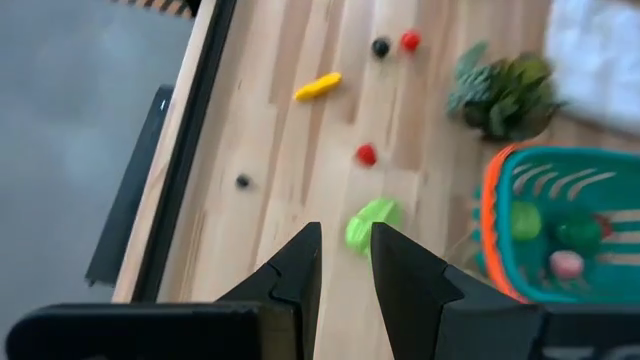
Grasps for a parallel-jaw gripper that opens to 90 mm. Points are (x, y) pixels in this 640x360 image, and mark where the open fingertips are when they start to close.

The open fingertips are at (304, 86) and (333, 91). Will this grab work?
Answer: No

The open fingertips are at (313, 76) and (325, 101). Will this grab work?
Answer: Yes

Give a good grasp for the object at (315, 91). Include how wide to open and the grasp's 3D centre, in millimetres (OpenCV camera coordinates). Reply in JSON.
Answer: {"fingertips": [[311, 78], [325, 101]], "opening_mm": 35, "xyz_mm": [-5, -119, 414]}

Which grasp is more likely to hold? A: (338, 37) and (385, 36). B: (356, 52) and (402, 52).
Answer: B

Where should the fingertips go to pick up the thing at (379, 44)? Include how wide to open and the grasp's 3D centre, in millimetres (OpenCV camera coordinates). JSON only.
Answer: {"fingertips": [[356, 43], [401, 57]], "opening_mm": 64, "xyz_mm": [77, -179, 436]}

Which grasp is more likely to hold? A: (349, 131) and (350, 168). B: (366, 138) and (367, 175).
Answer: B

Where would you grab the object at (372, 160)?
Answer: [[342, 152], [388, 160]]

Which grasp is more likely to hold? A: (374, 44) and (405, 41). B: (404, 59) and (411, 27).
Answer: B

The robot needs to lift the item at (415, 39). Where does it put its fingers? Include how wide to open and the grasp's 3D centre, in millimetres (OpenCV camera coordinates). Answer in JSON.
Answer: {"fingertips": [[403, 61], [414, 26]], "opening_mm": 60, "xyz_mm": [120, -191, 444]}

